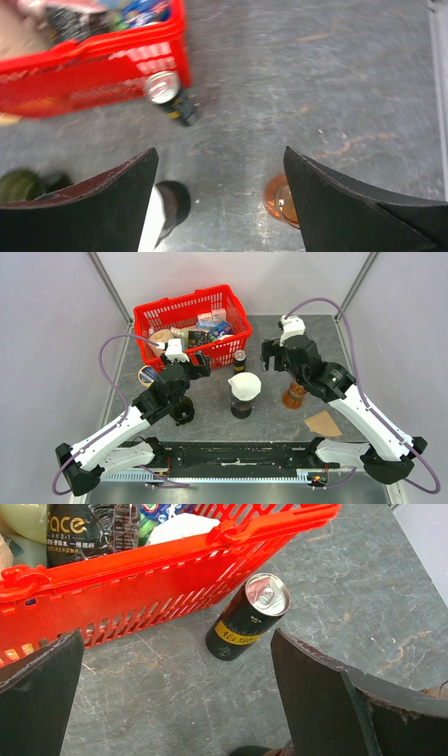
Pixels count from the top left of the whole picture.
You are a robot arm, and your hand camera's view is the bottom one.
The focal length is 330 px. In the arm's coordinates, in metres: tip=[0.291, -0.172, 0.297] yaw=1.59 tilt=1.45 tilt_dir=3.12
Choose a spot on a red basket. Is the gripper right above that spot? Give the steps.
Red basket: pixel (158, 579)
Where the gripper would land: (113, 742)
Error right in the image ≈ 0.012 m
Error up in the image ≈ 0.112 m
Image right, in the arm's axes = (cos(yaw), sin(yaw)) = (cos(1.59), sin(1.59)) = (-0.019, 1.000)
Image up, in the arm's axes = (-sin(yaw), cos(yaw)) = (-1.000, -0.019)
Move = error right × image right + error up × image up = 0.012 × (-0.019, 1.000) + 0.112 × (-1.000, -0.019) = (-0.112, 0.010) m
New position = tip + move = (0.291, -0.172) + (-0.112, 0.010) = (0.179, -0.162) m
Distance to move = √((-0.112)² + 0.010²) = 0.112 m
Lined up (within 0.02 m)? 0.112 ≥ 0.02, so no
